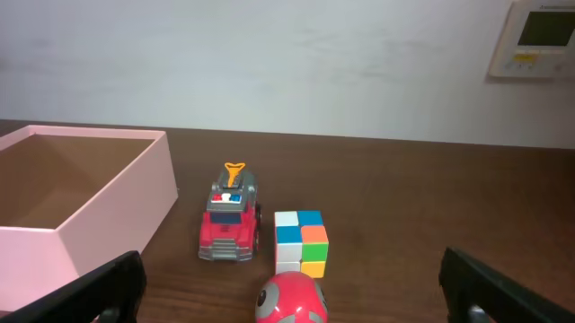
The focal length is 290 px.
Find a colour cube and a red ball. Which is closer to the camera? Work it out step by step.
Colour cube: at (301, 241), depth ≈ 27.8 cm
Red ball: at (291, 301), depth ≈ 21.8 cm
Comparison: 21.8 < 27.8
Closer: red ball
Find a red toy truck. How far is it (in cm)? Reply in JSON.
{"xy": [232, 223], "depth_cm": 30.4}
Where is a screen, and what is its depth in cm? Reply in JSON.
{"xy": [537, 38], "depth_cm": 49.1}
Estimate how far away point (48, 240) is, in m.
0.209
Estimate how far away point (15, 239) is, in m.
0.210
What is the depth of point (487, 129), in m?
0.584
